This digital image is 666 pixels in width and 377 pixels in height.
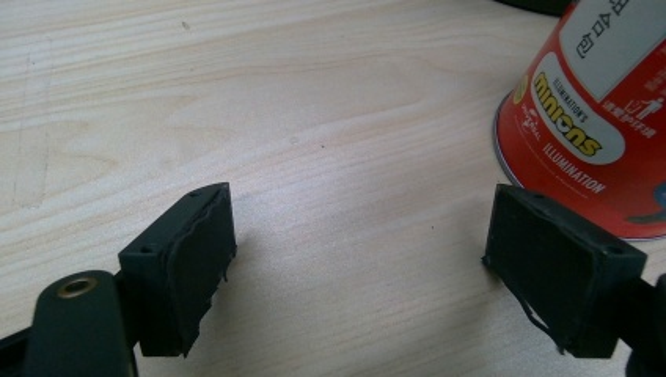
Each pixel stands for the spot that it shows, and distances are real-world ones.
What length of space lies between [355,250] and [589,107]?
73 mm

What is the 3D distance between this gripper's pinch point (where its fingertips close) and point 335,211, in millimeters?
9

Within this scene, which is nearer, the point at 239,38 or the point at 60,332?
the point at 60,332

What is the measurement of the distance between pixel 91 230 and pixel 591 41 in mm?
151

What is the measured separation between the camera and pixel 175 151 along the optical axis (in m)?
0.125

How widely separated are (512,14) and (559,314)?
0.506ft

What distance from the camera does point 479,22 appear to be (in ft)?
0.534

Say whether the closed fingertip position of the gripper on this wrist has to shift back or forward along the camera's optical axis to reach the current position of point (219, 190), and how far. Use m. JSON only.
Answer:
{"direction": "back", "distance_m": 0.028}

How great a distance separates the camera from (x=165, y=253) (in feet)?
0.203

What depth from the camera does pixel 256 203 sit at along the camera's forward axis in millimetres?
115

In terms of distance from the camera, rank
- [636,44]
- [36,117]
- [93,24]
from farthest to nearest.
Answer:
[93,24]
[36,117]
[636,44]

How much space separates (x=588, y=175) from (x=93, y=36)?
0.201m

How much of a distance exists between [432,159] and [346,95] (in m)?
0.044

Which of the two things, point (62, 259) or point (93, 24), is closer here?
point (62, 259)

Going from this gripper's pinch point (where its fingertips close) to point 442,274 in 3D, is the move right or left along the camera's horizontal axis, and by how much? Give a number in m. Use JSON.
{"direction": "right", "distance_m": 0.024}

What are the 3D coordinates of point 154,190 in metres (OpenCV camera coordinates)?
(-0.062, 0.001, 0.117)

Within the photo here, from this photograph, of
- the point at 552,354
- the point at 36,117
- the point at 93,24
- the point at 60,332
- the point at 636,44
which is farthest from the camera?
the point at 93,24

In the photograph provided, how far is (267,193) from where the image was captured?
0.384 feet

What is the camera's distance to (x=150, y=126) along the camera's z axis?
0.427 feet

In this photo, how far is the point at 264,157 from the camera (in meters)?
0.124

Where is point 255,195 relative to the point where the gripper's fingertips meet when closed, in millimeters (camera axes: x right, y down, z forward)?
(-36, -5, 3)

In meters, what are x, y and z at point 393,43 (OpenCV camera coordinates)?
(0.027, -0.066, 0.154)

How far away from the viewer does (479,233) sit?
0.365ft

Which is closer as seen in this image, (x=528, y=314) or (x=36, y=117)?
(x=528, y=314)

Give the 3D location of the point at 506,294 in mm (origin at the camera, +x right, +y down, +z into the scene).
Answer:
(52, 32, 102)

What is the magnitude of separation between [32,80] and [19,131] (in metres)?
0.027

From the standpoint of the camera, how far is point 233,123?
0.131 m
